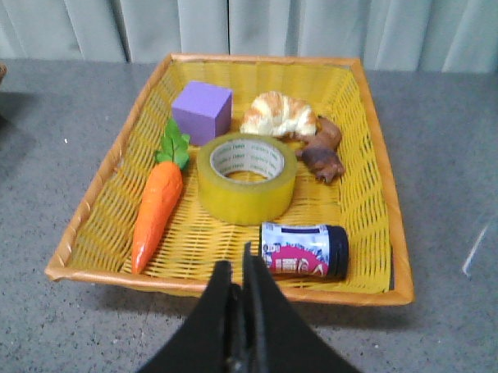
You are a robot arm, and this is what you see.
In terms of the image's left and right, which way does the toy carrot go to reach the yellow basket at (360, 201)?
Right.

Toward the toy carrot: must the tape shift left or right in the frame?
Left.

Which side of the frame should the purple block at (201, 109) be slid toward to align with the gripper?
Right.

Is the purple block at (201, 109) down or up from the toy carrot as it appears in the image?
Up.

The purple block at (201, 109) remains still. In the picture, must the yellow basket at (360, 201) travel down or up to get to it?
Up.

